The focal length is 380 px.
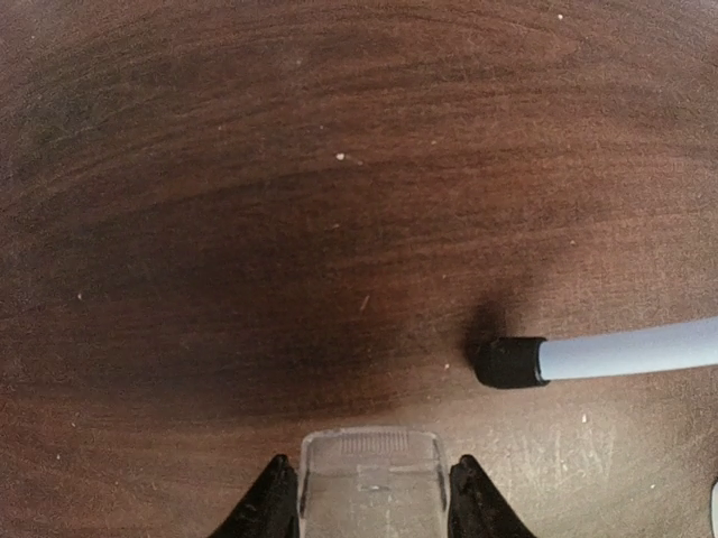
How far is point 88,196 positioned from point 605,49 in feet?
0.881

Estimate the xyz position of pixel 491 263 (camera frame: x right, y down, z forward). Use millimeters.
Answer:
(48, -7, 142)

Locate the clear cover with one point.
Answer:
(370, 482)

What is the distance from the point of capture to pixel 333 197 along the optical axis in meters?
0.141

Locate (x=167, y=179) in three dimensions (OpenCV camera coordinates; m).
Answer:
(-0.084, -0.042, 0.139)

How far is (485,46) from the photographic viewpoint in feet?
0.478

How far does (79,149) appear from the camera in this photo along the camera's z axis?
137 mm

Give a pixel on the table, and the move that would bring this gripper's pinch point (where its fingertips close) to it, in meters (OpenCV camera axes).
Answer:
[337,135], offset (-0.014, -0.111, 0.049)

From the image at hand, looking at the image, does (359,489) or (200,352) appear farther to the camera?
(200,352)

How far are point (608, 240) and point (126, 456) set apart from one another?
0.238 m

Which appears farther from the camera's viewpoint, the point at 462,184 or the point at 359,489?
the point at 462,184

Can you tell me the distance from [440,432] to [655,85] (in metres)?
0.214

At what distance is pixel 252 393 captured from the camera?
137 millimetres

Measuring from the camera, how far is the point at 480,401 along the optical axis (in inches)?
5.53

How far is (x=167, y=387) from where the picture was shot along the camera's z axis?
136mm

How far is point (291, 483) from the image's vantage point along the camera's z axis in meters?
0.087

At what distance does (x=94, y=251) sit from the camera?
5.37 inches

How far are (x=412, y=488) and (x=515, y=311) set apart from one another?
0.288 ft
